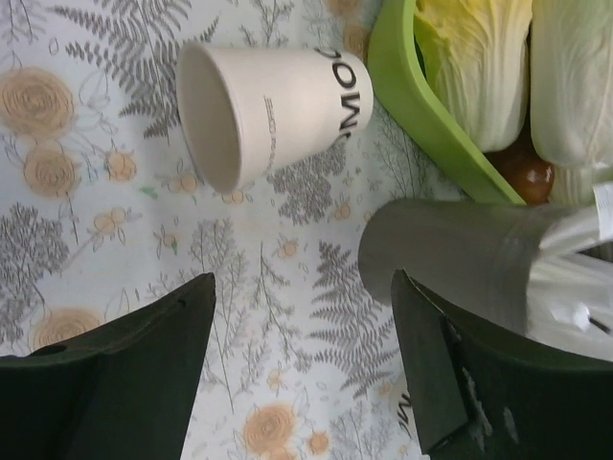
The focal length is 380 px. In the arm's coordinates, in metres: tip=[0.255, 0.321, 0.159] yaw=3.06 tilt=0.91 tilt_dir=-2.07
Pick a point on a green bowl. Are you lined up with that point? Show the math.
Green bowl: pixel (403, 91)
Spot straight below the gripper: (215, 248)
Gap right in the image ≈ 0.119 m
Gap up in the image ≈ 0.112 m
Image right, in the arm's axes = (cos(yaw), sin(yaw)) = (cos(3.06), sin(3.06)) = (-0.997, 0.082)
Image up, in the arm's axes = (-sin(yaw), cos(yaw)) = (-0.082, -0.997)
Move = gap right × image right + gap up × image up = 0.119 × (-0.997, 0.082) + 0.112 × (-0.082, -0.997) = (-0.128, -0.102) m
Goal = tip + move = (0.255, 0.321) + (-0.128, -0.102) = (0.127, 0.219) m
Length of the move = √((-0.128)² + (-0.102)²) = 0.164 m
Lined up (within 0.02 m)? 0.164 ≥ 0.02, so no
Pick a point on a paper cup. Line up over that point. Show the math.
Paper cup: pixel (261, 109)
Spot straight below the gripper: (215, 248)
Gap right in the image ≈ 0.004 m
Gap up in the image ≈ 0.082 m
Image right, in the arm's axes = (cos(yaw), sin(yaw)) = (cos(3.06), sin(3.06)) = (-0.997, 0.082)
Image up, in the arm's axes = (-sin(yaw), cos(yaw)) = (-0.082, -0.997)
Move = gap right × image right + gap up × image up = 0.004 × (-0.997, 0.082) + 0.082 × (-0.082, -0.997) = (-0.011, -0.081) m
Goal = tip + move = (0.255, 0.321) + (-0.011, -0.081) = (0.244, 0.240) m
Length of the move = √((-0.011)² + (-0.081)²) = 0.082 m
Lined up before moving (within 0.02 m)? 0.082 ≥ 0.02, so no
